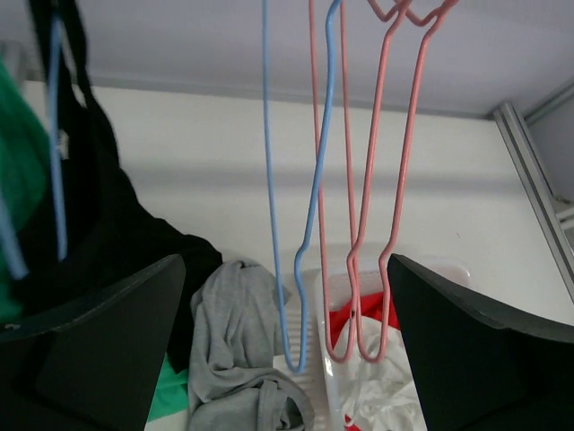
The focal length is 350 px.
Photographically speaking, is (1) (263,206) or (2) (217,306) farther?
(1) (263,206)

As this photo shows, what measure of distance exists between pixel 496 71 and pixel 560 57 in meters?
0.13

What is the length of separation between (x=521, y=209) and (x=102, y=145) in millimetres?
824

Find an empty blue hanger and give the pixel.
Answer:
(269, 180)

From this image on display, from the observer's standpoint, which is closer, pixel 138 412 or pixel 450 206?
pixel 138 412

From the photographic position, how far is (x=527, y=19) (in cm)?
62.4

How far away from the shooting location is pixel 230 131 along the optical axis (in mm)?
636

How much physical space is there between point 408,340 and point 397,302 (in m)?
0.02

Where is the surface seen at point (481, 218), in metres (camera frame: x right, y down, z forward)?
(0.402, -0.005, 0.731)

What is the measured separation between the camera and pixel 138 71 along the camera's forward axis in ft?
2.02

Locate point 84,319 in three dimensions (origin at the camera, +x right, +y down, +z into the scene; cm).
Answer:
(-4.7, 2.3, 8.0)

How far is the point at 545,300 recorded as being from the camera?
0.70 m

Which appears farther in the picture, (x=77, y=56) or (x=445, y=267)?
(x=445, y=267)

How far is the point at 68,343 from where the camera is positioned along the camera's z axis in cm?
7.3

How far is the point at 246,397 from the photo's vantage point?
1.439ft

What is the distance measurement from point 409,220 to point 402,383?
1.094 ft

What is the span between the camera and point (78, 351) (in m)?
0.08

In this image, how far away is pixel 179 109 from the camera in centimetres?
62.5
